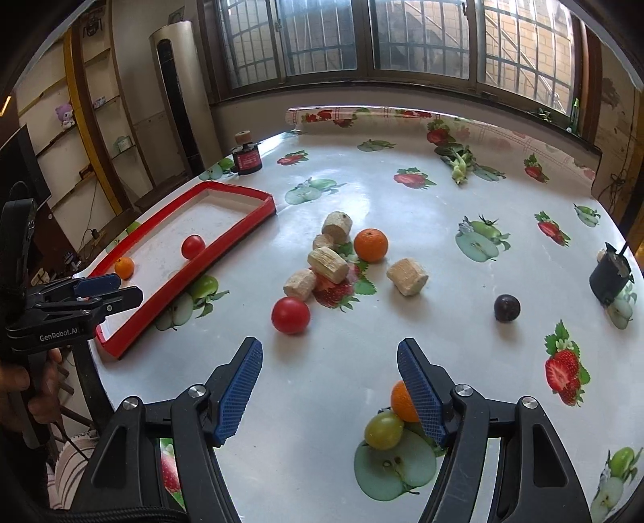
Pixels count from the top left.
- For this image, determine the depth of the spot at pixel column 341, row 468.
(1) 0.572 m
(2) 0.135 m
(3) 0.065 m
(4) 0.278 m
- (2)
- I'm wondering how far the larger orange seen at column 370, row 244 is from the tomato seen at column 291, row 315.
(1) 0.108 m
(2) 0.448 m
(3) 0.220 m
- (1)
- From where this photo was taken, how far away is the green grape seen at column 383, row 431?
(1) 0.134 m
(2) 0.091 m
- (1)
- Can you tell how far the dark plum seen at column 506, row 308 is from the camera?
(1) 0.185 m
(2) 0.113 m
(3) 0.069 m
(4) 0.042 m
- (1)
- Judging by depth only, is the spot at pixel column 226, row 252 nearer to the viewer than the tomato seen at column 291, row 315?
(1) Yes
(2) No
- (2)
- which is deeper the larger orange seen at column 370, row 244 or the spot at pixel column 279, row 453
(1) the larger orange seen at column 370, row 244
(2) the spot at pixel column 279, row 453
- (1)
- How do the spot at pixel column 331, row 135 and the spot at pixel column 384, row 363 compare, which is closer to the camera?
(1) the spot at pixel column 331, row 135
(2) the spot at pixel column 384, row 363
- (2)
